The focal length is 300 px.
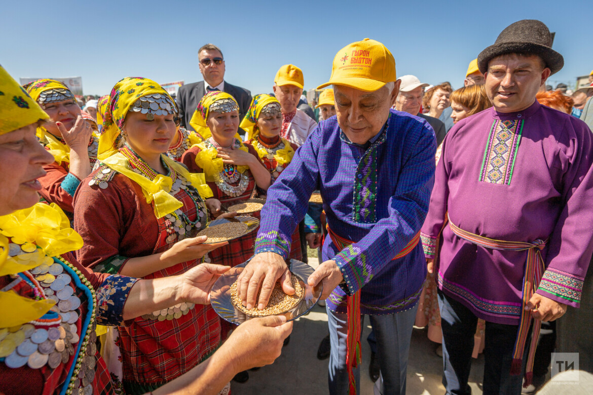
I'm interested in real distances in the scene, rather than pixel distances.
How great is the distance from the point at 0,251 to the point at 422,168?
6.13 feet

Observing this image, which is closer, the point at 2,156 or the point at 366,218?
the point at 2,156

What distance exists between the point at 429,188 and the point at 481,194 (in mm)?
454

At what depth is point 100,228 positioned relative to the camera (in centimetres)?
160

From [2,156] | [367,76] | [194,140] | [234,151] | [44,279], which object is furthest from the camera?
[194,140]

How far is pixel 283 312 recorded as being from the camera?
1.32 meters

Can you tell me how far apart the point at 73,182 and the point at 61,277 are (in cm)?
138

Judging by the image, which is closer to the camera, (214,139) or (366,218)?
(366,218)

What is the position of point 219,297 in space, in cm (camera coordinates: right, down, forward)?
(-39, 51, 151)

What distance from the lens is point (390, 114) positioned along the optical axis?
6.11 ft

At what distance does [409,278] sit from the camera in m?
1.82

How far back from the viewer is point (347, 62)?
5.29 feet

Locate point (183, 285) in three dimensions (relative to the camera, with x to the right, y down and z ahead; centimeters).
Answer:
(-60, 47, 157)

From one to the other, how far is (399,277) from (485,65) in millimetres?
1590

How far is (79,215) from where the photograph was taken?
62.2 inches

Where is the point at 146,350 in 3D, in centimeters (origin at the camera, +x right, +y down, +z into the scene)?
(-90, 92, 178)

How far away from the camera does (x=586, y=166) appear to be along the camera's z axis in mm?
1721

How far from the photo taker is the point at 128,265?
5.46ft

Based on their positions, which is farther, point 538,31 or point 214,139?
point 214,139

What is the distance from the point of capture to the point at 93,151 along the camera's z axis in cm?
296

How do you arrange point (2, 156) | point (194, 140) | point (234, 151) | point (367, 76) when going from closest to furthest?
point (2, 156)
point (367, 76)
point (234, 151)
point (194, 140)

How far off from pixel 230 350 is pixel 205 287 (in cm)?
59

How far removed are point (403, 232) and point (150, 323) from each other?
153 cm
